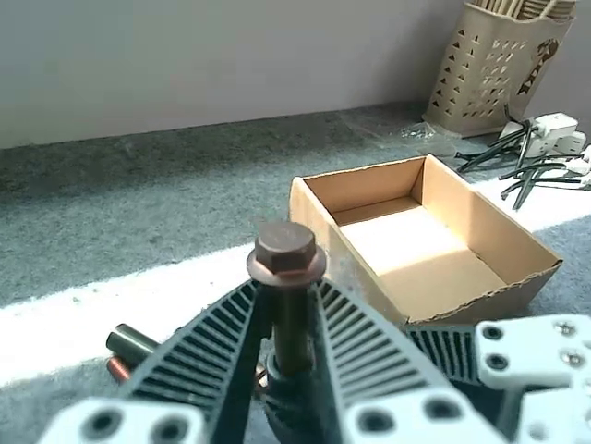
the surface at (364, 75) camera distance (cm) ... 56.0
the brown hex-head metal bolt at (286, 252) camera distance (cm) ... 10.3
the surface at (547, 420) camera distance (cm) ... 9.1
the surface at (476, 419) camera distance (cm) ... 7.1
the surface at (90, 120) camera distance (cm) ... 42.6
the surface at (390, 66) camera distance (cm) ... 57.2
